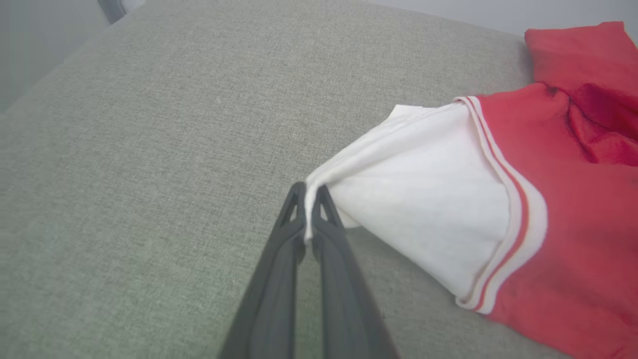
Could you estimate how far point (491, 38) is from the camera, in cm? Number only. 27.2
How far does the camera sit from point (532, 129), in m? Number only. 0.169
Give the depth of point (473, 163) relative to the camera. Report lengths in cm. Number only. 14.0
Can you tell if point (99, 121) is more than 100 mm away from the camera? Yes
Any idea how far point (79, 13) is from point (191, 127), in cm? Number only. 60.7
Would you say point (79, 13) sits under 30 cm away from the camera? No
